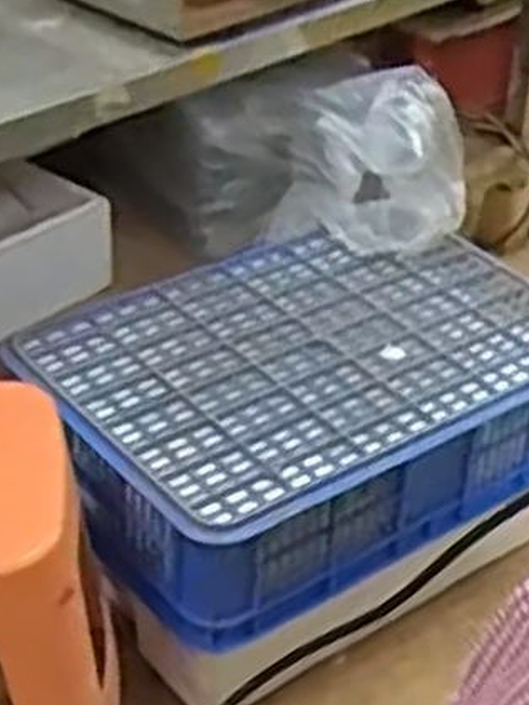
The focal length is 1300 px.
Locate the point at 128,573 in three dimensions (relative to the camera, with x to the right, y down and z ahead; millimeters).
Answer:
(-135, 218, 1278)

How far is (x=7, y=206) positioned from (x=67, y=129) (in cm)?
27.3

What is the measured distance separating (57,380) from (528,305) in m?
0.561

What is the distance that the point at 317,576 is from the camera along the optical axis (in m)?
1.268

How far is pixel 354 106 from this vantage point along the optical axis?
150.1 centimetres

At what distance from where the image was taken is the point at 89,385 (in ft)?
4.104

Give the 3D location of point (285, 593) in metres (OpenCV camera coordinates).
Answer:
(0.020, 0.233, 1.242)

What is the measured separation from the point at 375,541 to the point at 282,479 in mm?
143

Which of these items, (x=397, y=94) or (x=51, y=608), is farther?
(x=397, y=94)

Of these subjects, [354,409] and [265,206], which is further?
[265,206]

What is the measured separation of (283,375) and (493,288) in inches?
12.63

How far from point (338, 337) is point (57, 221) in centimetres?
33.8

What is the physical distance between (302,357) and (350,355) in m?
0.056

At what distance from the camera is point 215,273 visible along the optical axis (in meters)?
1.418

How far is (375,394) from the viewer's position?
4.311 ft

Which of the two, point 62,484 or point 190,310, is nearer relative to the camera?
point 62,484

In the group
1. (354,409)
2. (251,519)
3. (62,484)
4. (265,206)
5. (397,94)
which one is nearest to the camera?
(62,484)

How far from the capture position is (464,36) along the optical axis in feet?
6.926

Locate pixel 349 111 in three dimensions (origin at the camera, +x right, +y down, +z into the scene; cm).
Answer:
(9.9, -28.1, 152.9)

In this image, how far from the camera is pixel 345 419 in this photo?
128.7 centimetres

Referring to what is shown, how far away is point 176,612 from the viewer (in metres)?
1.258

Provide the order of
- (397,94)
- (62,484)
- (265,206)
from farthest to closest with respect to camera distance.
1. (265,206)
2. (397,94)
3. (62,484)

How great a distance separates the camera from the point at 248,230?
1693mm
